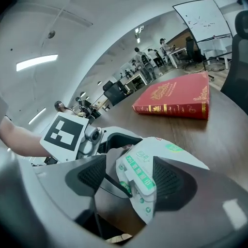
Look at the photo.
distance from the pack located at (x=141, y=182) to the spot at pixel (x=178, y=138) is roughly 124 mm
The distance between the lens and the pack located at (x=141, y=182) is 101 mm.
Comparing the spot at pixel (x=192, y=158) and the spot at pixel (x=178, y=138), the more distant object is the spot at pixel (x=178, y=138).
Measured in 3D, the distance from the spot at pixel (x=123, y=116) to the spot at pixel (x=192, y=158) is 393 mm.
